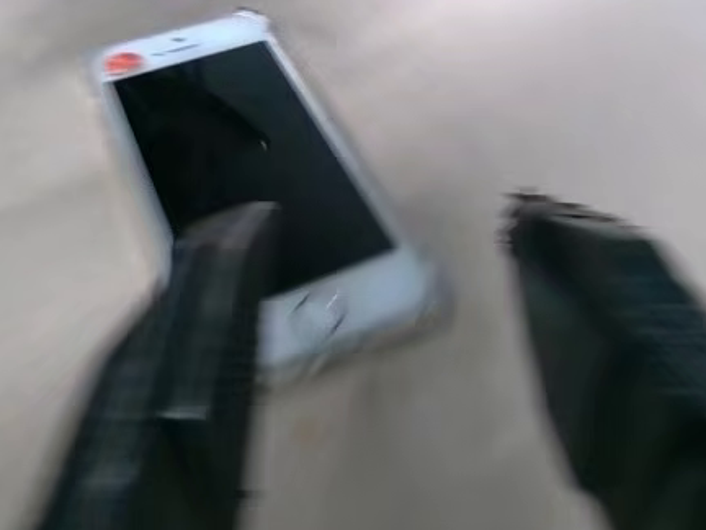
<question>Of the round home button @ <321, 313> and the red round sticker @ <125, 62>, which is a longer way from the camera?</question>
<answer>I think the red round sticker.</answer>
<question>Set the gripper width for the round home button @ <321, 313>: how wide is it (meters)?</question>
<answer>My estimate is 0.014 m.</answer>
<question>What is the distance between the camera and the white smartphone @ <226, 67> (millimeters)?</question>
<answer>Around 196 mm.</answer>
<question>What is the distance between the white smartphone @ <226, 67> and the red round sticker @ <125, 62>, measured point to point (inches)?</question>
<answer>Approximately 1.2 in.</answer>
